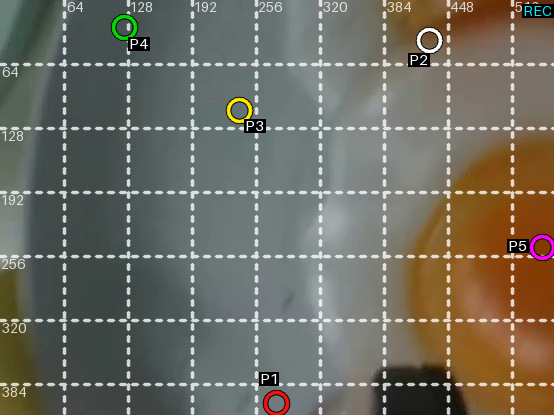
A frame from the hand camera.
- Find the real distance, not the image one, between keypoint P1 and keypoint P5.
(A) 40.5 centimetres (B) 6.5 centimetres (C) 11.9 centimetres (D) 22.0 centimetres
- B
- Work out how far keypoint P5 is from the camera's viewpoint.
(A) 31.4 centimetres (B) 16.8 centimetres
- B
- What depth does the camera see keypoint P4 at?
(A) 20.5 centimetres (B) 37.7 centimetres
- A
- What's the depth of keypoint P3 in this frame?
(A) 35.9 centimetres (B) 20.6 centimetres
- B
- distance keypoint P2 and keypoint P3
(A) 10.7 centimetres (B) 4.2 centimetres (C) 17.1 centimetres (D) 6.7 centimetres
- B
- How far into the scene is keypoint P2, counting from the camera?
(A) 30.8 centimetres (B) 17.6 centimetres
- B
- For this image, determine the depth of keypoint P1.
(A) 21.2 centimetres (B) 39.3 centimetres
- A
